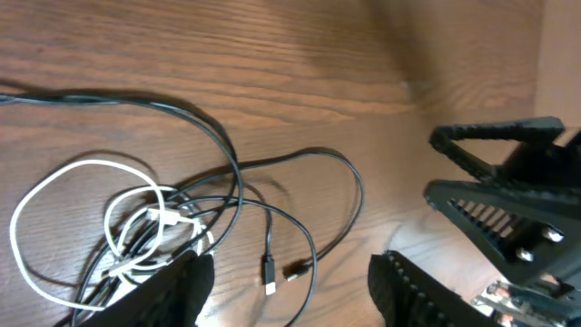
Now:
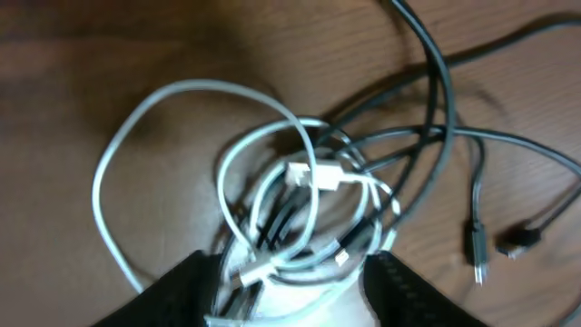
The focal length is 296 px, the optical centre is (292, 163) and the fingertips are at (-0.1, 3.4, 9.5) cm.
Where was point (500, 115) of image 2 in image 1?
[285, 195]
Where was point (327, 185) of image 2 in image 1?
[170, 222]
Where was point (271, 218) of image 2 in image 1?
[135, 239]
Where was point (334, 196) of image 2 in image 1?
[177, 231]
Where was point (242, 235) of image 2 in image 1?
[115, 247]
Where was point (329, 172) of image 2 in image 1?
[172, 215]
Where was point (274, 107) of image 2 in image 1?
[143, 178]
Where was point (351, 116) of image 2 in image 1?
[192, 186]
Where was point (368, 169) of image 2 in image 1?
[196, 216]
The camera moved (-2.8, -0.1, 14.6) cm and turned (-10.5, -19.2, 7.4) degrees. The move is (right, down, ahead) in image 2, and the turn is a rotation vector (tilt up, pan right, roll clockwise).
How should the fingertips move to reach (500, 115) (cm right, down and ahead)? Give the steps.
Match in image 1: (285, 195)
Lens distortion: small
Without the rotation = (285, 195) rotated by (10.5, 19.2, -7.4) degrees = (388, 134)
Parallax in x = 388 − 500 = -112 px
Pixels from centre = 388 − 292 = 96 px
Depth = (focal length × move right − pixels from centre × move ahead) ÷ parallax = (296 × (-2.8) − 96 × 14.6) ÷ (-112) = (-828.8 − 1401.6) ÷ (-112) = -2230.4 ÷ (-112) = 19.9 cm
Right of the camera ≈ 14.2 cm
Down from the camera ≈ -3.3 cm
From the fingertips = (right, down, depth) − fingertips = (14.2, -3.3, 19.9) − (-0.1, 3.4, 9.5) = (14.3, -6.7, 10.4) cm
Between the fingers? no
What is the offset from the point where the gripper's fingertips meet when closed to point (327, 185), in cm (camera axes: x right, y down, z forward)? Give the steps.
Match in image 1: (170, 222)
Lens distortion: small
Without the rotation = (170, 222) rotated by (10.5, 19.2, -7.4) degrees = (281, 172)
Parallax in x = 281 − 327 = -46 px
Pixels from centre = 281 − 292 = -11 px
Depth = (focal length × move right − pixels from centre × move ahead) ÷ parallax = (296 × (-2.8) − (-11) × 14.6) ÷ (-46) = (-828.8 − (-160.6)) ÷ (-46) = -668.2 ÷ (-46) = 14.5 cm
Right of the camera = (x − centre x) × depth ÷ focal length = (327 − 292) × 14.5 ÷ 296 = 1.7 cm
Down from the camera = (y − centre y) × depth ÷ focal length = (185 − 163) × 14.5 ÷ 296 = 1.1 cm
From the fingertips = (right, down, depth) − fingertips = (1.7, 1.1, 14.5) − (-0.1, 3.4, 9.5) = (1.8, -2.3, 5.0) cm
Between the fingers? no
